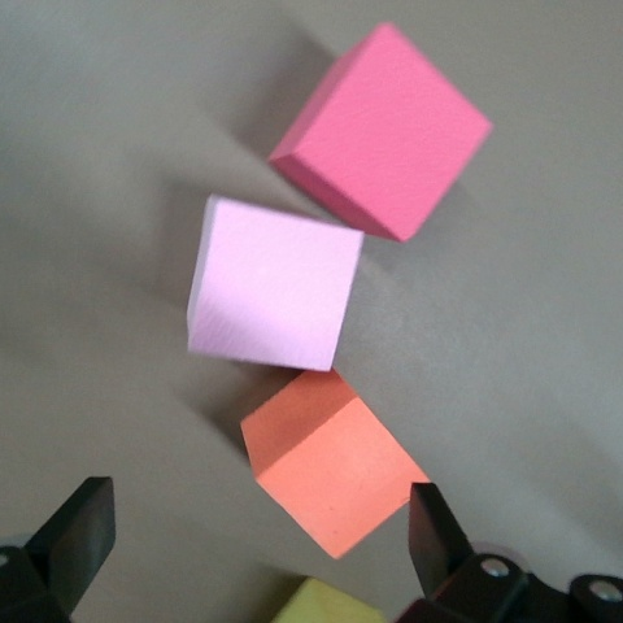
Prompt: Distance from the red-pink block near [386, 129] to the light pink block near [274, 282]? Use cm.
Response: About 7.4 centimeters.

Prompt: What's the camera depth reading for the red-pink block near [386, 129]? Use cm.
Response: About 19.5 centimeters.

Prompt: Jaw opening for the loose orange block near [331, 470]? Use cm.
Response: About 8.2 centimeters.

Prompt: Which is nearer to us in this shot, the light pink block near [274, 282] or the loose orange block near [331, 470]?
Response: The light pink block.

